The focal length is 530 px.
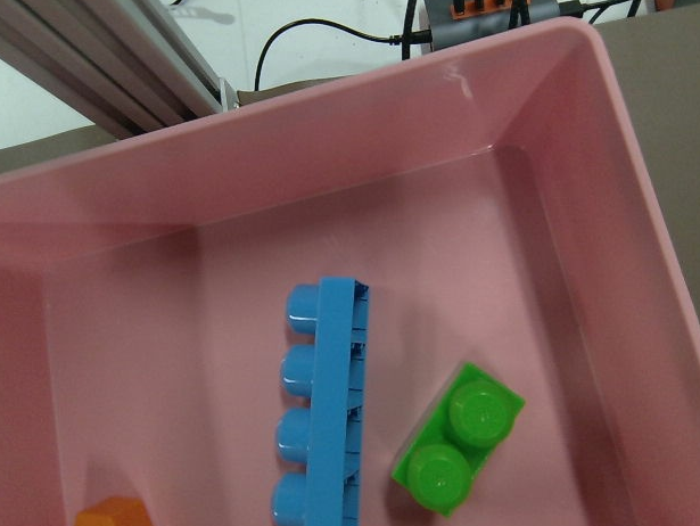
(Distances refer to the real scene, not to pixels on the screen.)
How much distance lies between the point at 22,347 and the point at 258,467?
152 millimetres

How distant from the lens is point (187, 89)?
26.0 centimetres

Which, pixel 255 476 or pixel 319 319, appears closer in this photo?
pixel 319 319

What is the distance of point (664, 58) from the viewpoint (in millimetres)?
293

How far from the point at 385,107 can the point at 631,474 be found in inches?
8.37

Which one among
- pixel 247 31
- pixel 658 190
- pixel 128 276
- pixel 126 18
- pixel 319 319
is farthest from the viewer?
pixel 247 31

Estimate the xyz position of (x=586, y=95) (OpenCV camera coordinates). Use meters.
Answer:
(0.095, -0.068, 0.211)

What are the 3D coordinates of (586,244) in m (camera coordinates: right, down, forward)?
(0.111, -0.009, 0.247)

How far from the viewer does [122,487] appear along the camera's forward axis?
0.30 metres

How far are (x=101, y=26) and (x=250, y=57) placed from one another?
257 mm

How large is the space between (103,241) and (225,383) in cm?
11.1

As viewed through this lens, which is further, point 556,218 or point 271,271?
point 271,271

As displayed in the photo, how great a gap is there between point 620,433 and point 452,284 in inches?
4.32

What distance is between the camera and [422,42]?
40.6 cm

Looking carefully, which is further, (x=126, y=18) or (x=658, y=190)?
(x=658, y=190)

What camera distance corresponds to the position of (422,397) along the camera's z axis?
0.926ft

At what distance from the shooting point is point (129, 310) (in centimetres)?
31.5

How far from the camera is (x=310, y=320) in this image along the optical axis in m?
0.27

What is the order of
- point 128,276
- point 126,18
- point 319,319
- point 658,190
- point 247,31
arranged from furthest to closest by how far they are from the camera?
point 247,31 → point 128,276 → point 658,190 → point 319,319 → point 126,18

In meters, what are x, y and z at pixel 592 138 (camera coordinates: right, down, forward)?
(0.099, -0.051, 0.215)

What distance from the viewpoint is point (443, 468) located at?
221 millimetres

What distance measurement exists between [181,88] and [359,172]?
0.328 feet

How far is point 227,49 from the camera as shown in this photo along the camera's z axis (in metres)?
0.46
